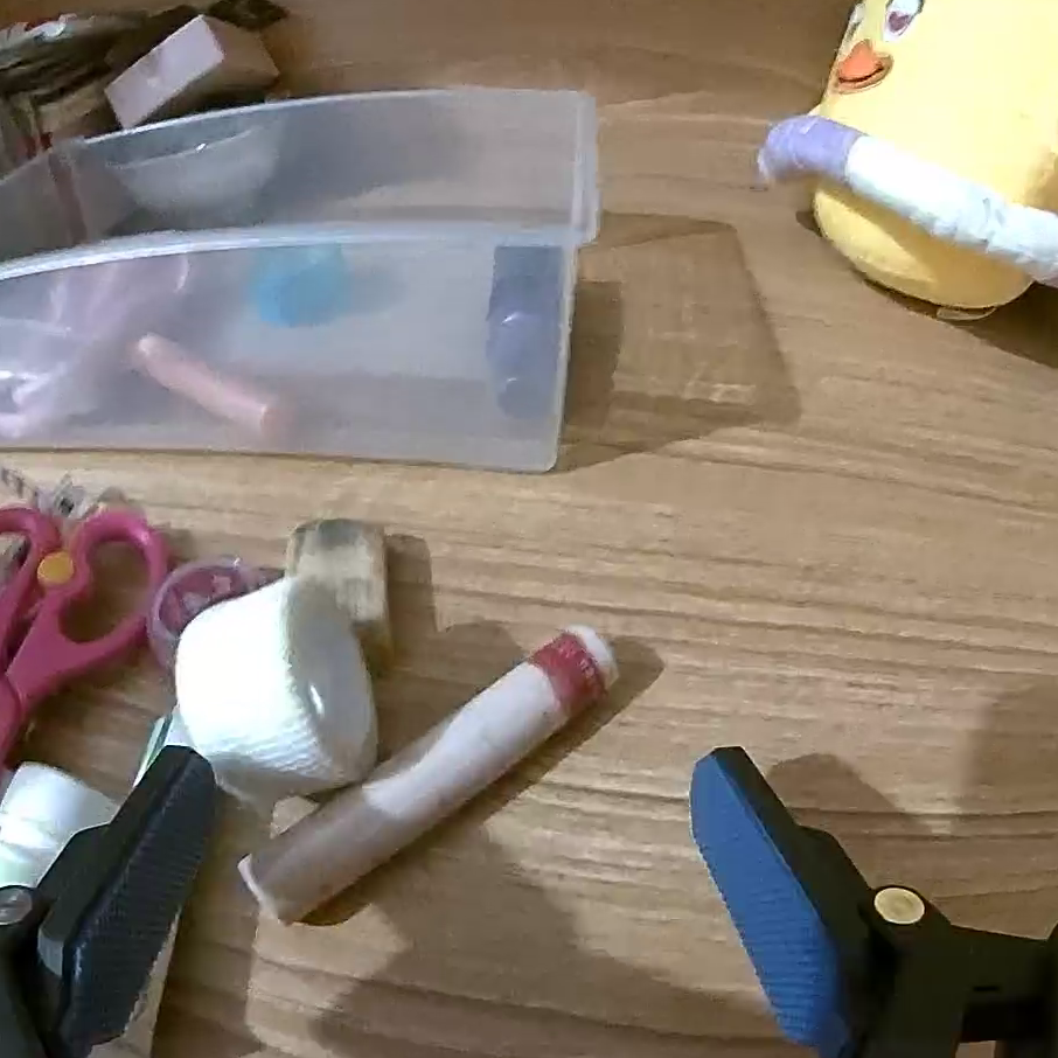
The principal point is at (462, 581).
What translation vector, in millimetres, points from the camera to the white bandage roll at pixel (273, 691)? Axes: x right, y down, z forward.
-29, 19, 115

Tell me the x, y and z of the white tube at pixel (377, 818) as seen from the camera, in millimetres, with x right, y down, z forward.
-13, 43, 123

